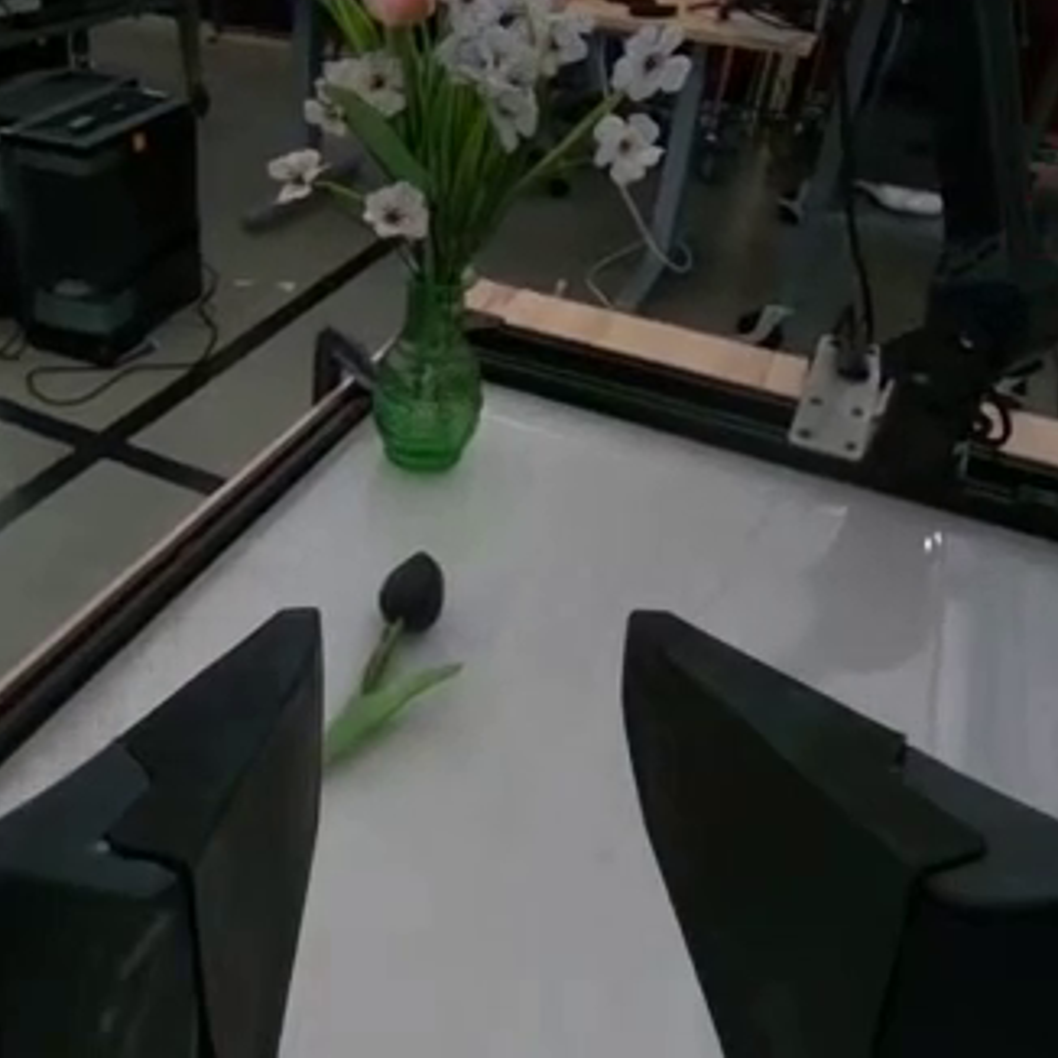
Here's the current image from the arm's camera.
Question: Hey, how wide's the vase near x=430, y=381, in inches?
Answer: 2.6 inches

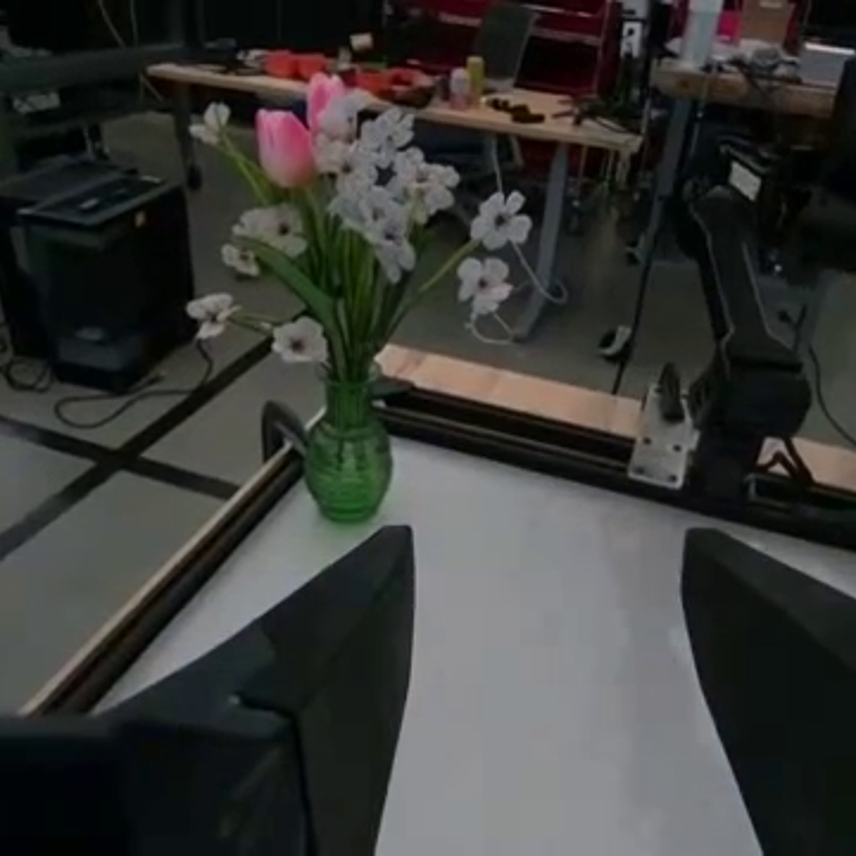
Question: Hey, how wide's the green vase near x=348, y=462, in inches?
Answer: 2.6 inches

